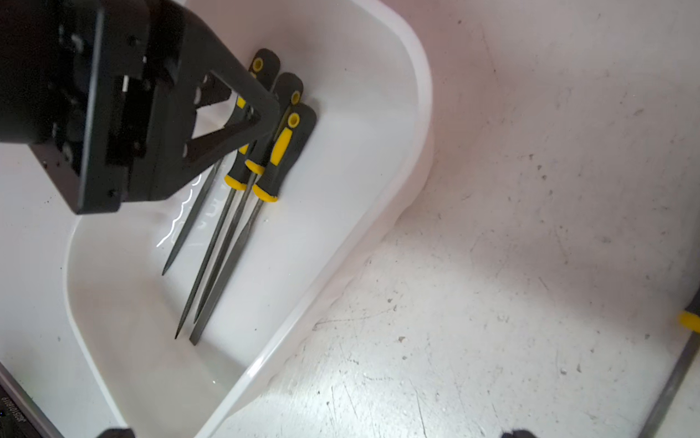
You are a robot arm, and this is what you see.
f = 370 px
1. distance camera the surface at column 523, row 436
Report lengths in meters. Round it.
0.09 meters.
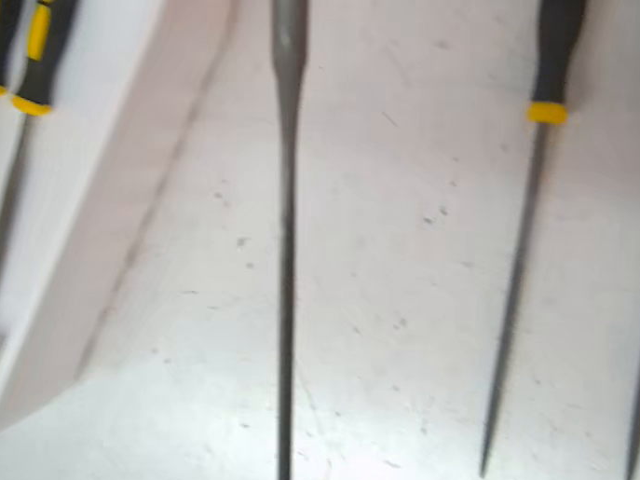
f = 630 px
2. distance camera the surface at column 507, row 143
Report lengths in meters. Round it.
0.22 meters.
